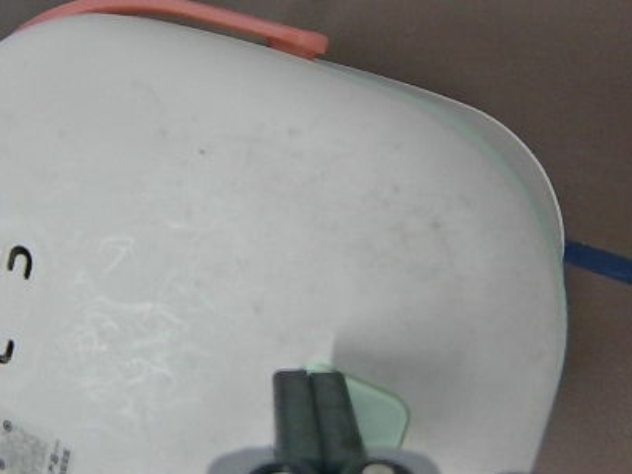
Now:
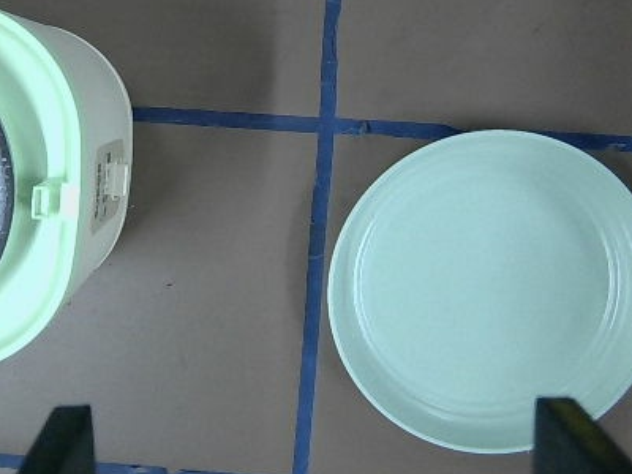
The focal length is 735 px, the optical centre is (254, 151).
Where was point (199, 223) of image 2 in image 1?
[612, 430]
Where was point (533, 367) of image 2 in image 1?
out of view
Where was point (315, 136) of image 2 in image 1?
out of view
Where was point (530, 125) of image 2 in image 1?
out of view
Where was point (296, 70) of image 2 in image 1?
out of view
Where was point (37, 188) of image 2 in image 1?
out of view
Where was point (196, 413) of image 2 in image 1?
out of view
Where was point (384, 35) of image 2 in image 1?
out of view
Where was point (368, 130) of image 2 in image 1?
out of view
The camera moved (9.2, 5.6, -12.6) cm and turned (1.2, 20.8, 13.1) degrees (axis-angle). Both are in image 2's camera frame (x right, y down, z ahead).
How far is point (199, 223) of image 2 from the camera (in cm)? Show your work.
Same point in image 1: (612, 430)
Lens distortion: small
Without the rotation = (612, 430) rotated by (-1.2, -20.8, -13.1) degrees = (372, 365)
Shift in x = 372 − 199 = 173 px
Pixels from centre = 372 − 254 = 118 px
Depth = (focal length × move right − pixels from centre × move ahead) / shift = (735 × 9.2 − 118 × (-12.6)) / 173 = (6762 − (-1486.8)) / 173 = 8248.8 / 173 = 47.7 cm
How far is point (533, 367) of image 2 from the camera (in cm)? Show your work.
Same point in image 1: out of view, so can't triangulate
Estimated depth ≈ 46.7 cm
